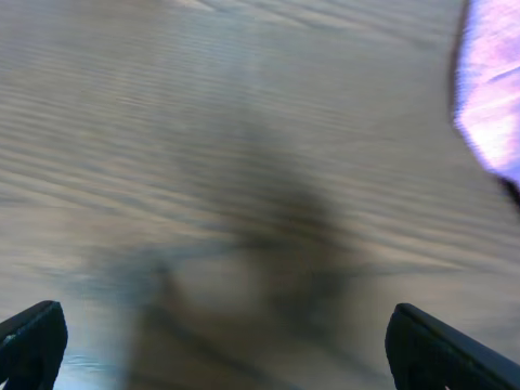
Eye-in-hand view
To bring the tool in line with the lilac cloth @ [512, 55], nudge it right.
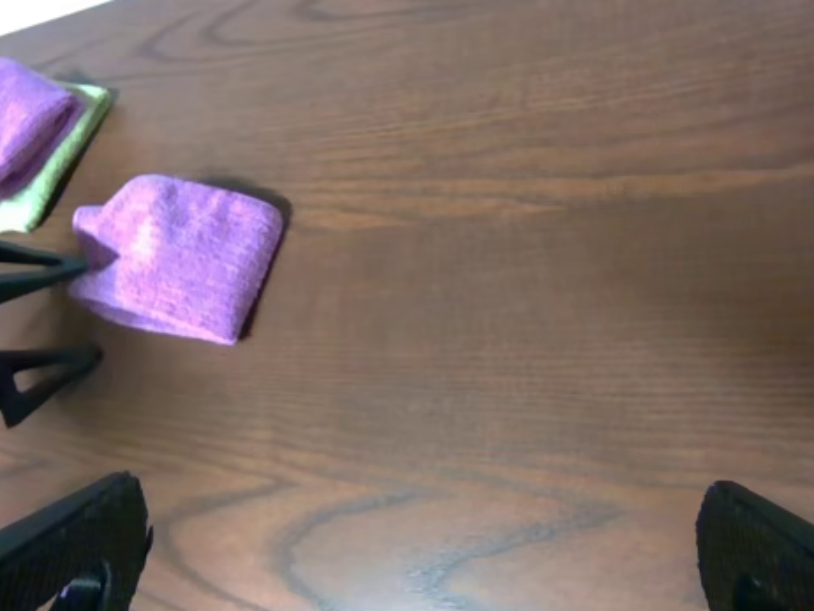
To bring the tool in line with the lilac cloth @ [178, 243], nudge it left.
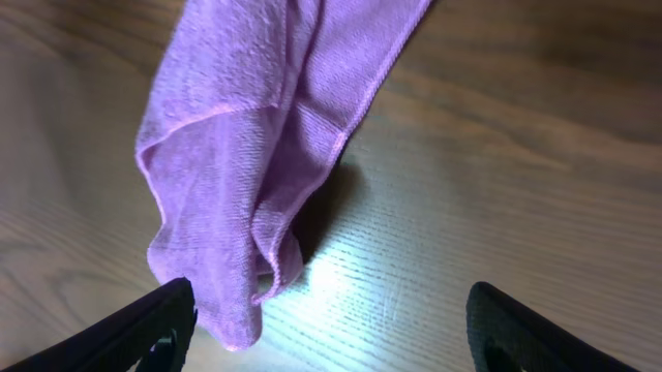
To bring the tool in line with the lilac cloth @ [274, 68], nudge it left.
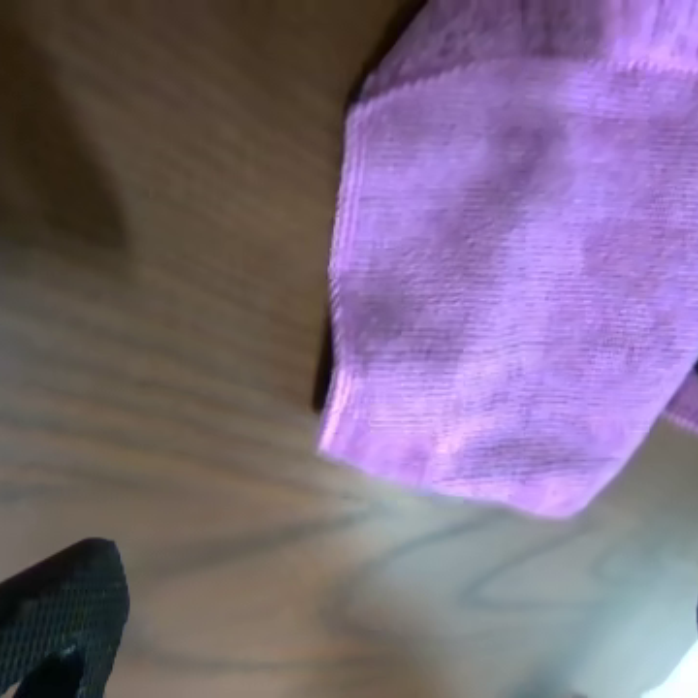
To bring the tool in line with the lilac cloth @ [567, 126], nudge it right.
